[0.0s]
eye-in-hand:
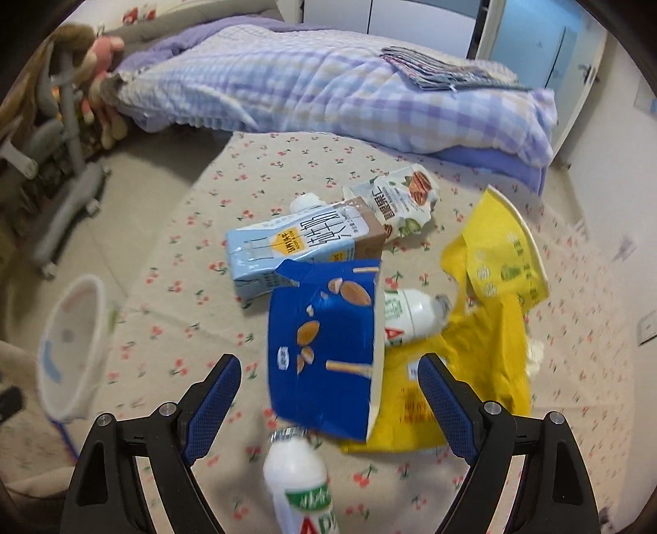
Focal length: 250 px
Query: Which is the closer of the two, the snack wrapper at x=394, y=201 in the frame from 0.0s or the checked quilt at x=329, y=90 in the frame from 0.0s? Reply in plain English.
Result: From the camera's viewpoint, the closer of the snack wrapper at x=394, y=201 in the frame from 0.0s and the checked quilt at x=329, y=90 in the frame from 0.0s is the snack wrapper.
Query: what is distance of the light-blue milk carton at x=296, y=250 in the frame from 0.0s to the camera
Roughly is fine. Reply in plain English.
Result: From the lens, the light-blue milk carton at x=296, y=250 in the frame from 0.0s is about 177 mm away.
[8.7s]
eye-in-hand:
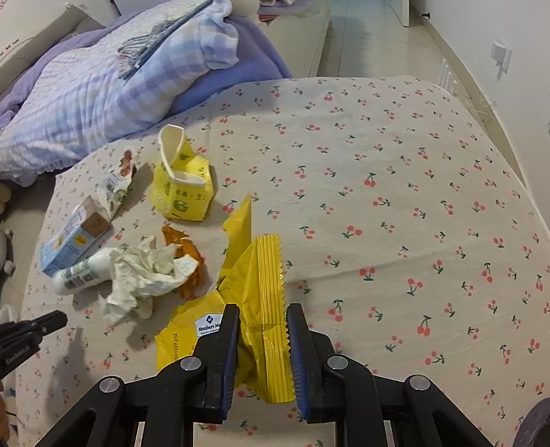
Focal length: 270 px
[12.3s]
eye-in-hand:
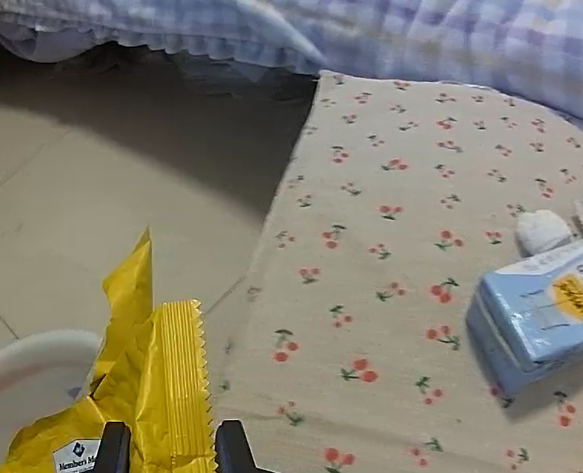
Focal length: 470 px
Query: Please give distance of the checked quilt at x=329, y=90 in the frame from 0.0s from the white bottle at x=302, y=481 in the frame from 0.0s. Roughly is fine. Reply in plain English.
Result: The direct distance between the checked quilt at x=329, y=90 in the frame from 0.0s and the white bottle at x=302, y=481 in the frame from 0.0s works out to 474 mm.
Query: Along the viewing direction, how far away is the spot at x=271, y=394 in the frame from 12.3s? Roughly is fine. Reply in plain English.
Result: The z-distance from the camera to the spot at x=271, y=394 in the frame from 12.3s is 216 mm.
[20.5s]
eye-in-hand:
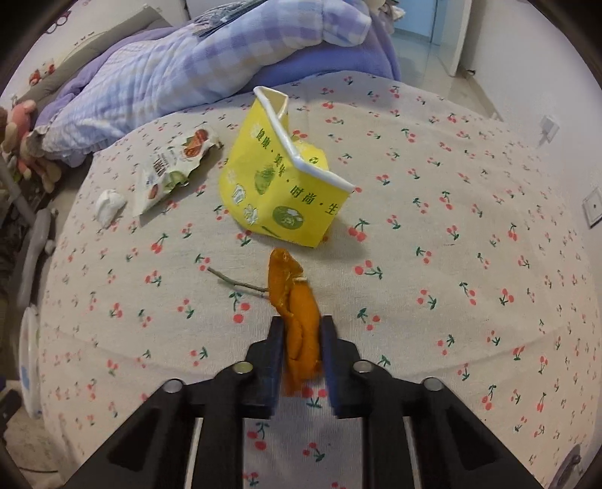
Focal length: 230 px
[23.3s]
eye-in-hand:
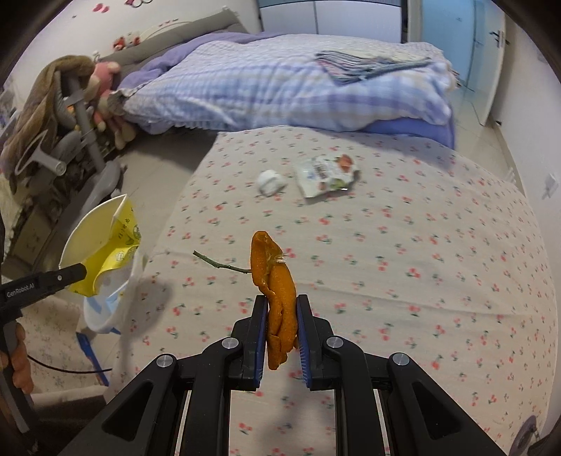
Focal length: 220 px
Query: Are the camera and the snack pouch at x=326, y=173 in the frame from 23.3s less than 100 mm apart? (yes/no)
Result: no
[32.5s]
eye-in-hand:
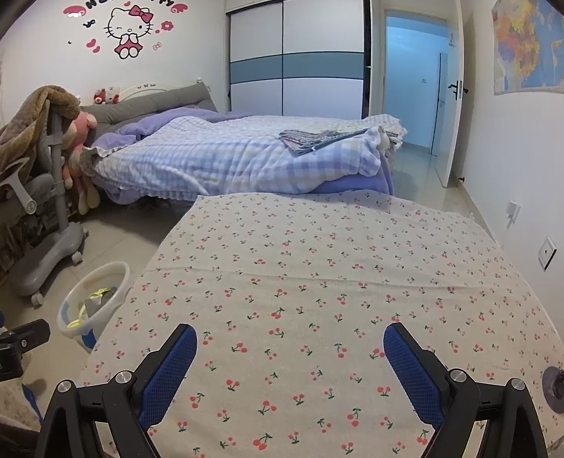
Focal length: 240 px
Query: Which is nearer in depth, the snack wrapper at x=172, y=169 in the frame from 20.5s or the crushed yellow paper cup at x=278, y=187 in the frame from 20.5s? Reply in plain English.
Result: Comparing the snack wrapper at x=172, y=169 in the frame from 20.5s with the crushed yellow paper cup at x=278, y=187 in the frame from 20.5s, the nearer to the camera is the crushed yellow paper cup.
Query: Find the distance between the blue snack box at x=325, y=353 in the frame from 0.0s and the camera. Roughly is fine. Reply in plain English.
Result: Relative to the camera, the blue snack box at x=325, y=353 in the frame from 0.0s sits at a depth of 138 mm.
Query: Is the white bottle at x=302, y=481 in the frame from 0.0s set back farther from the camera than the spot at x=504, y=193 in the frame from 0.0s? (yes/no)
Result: no
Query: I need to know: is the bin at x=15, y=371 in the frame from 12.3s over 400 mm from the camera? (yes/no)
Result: no
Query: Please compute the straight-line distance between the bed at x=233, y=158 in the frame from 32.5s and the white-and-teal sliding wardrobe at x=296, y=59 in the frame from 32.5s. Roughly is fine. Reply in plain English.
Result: The straight-line distance between the bed at x=233, y=158 in the frame from 32.5s and the white-and-teal sliding wardrobe at x=296, y=59 in the frame from 32.5s is 2186 mm.
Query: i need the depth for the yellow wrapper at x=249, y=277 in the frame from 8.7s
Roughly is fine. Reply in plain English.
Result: The estimated depth of the yellow wrapper at x=249, y=277 in the frame from 8.7s from the camera is 118 mm.
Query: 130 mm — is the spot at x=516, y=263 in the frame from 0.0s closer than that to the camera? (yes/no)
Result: no
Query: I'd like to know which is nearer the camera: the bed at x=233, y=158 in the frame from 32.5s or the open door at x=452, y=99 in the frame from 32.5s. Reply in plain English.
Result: Of the bed at x=233, y=158 in the frame from 32.5s and the open door at x=452, y=99 in the frame from 32.5s, nearest the camera position is the bed.
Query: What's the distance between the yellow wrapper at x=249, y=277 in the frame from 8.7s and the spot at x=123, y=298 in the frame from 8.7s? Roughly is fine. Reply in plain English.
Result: The real-world distance between the yellow wrapper at x=249, y=277 in the frame from 8.7s and the spot at x=123, y=298 in the frame from 8.7s is approximately 151 mm.
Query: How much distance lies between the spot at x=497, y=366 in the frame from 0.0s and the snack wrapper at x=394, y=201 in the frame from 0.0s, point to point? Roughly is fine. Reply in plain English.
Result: The vector from the spot at x=497, y=366 in the frame from 0.0s to the snack wrapper at x=394, y=201 in the frame from 0.0s has a length of 177 mm.
